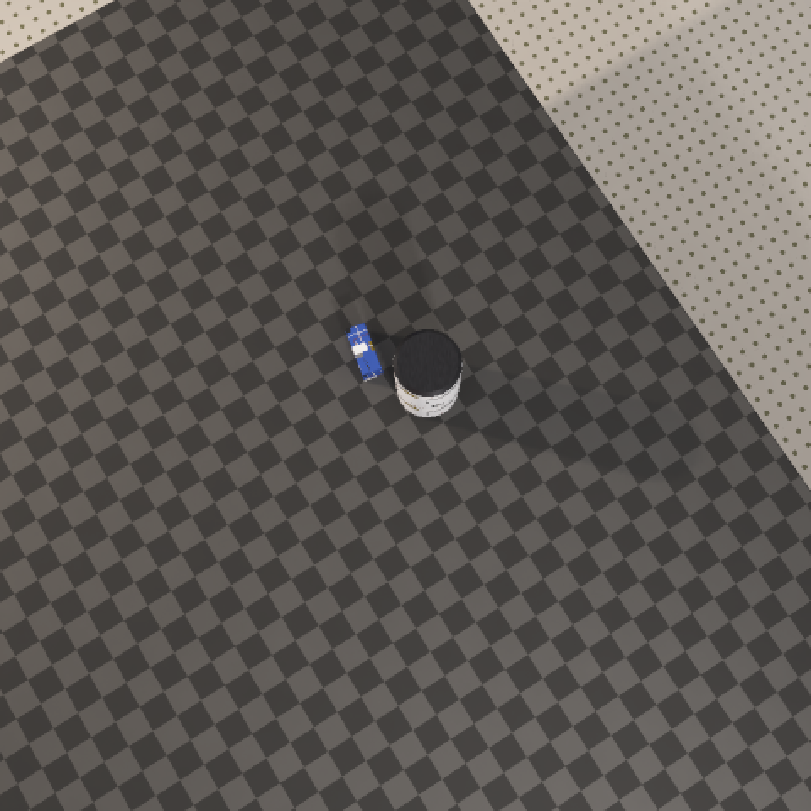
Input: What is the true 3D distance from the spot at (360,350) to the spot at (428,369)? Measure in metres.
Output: 0.121 meters
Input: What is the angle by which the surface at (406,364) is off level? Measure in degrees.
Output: 2 deg
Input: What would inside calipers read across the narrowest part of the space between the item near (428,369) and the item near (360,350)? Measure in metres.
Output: 0.017 meters
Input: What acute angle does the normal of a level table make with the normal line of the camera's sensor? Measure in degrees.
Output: 11 deg
